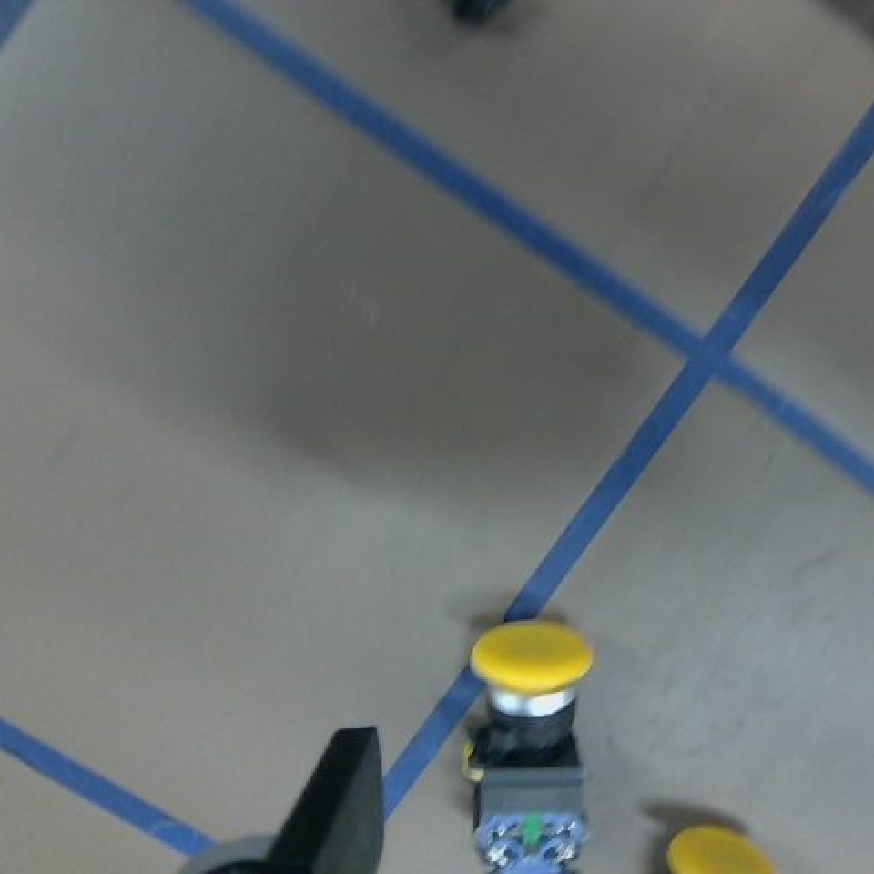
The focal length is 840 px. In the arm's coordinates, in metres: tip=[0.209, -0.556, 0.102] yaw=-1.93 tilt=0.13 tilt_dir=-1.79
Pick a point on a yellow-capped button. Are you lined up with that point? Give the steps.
Yellow-capped button: pixel (538, 656)
Spot straight below the gripper: (558, 582)
Gap right in the image: about -0.008 m
Gap up in the image: about -0.021 m
Image right, in the arm's axes = (cos(yaw), sin(yaw)) = (cos(-1.93), sin(-1.93)) = (-0.352, -0.936)
Image up, in the arm's axes = (-sin(yaw), cos(yaw)) = (0.936, -0.352)
Move = gap right * image right + gap up * image up = -0.008 * (-0.352, -0.936) + (-0.021) * (0.936, -0.352) = (-0.017, 0.015) m
Target = tip + move = (0.209, -0.556) + (-0.017, 0.015) = (0.192, -0.541) m
Distance to move = sqrt((-0.017)^2 + 0.015^2) = 0.023 m
Lined up (within 0.02 m)? 0.023 >= 0.02, so no
